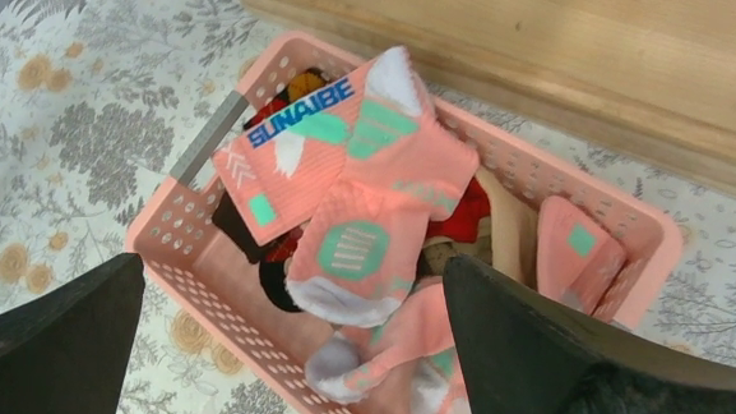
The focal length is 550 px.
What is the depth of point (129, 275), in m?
0.137
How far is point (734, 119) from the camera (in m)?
0.371
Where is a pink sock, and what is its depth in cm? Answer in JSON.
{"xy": [397, 188], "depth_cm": 39.2}
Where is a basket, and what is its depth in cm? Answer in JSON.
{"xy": [198, 267], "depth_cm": 46.1}
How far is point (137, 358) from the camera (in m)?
0.462
